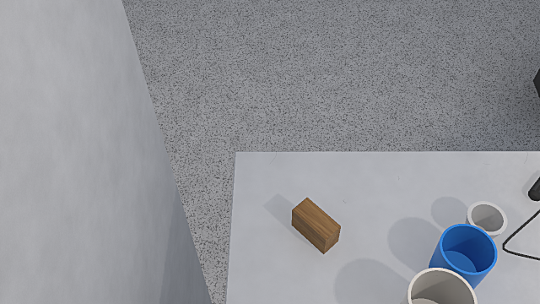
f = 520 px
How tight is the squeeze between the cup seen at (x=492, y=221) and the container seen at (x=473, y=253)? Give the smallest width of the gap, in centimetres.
0.6 centimeters

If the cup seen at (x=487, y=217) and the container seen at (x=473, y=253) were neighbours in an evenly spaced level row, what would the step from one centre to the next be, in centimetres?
6.0 centimeters

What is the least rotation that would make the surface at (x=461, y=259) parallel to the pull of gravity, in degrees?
89°

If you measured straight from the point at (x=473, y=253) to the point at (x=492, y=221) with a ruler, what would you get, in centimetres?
4.8 centimeters

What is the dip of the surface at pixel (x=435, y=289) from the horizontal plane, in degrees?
90°

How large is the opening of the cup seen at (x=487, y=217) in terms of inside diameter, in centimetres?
3.7 centimeters

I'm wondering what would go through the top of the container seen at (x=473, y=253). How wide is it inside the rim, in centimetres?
5.6 centimeters

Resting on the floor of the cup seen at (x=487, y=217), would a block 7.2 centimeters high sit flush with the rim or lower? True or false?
false

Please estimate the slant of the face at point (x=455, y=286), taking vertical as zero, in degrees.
0°

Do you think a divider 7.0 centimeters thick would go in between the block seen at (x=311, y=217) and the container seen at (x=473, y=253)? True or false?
true

